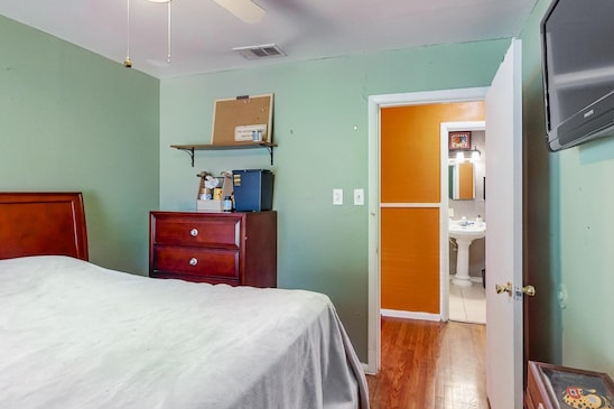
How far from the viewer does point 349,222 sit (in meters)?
2.58

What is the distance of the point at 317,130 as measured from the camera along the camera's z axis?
103 inches

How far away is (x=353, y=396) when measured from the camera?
4.88 ft

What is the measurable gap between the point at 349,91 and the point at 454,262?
3.48m

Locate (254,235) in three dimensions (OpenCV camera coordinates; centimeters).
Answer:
(-35, 21, 245)

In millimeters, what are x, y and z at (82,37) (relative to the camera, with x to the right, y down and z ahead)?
(-1370, -1018, 2157)

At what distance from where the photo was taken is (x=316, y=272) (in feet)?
8.70

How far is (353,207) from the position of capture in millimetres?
2567

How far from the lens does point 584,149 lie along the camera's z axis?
131 centimetres

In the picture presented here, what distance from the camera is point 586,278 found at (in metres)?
1.31

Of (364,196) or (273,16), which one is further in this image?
(364,196)

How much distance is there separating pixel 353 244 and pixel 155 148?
69.5 inches

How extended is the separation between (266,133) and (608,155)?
1987mm

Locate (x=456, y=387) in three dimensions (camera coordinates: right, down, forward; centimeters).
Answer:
(93, 113, 240)

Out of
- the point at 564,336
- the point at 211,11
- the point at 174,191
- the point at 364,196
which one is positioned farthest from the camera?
the point at 174,191

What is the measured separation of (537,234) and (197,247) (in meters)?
1.96

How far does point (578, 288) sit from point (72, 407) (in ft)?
5.17

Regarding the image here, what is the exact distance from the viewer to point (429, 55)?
2389mm

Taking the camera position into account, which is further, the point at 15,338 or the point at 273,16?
the point at 273,16

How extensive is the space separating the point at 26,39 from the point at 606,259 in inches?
111

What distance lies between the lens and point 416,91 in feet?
7.94

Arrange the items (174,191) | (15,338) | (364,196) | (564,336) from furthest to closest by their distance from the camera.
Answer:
(174,191) > (364,196) > (564,336) > (15,338)
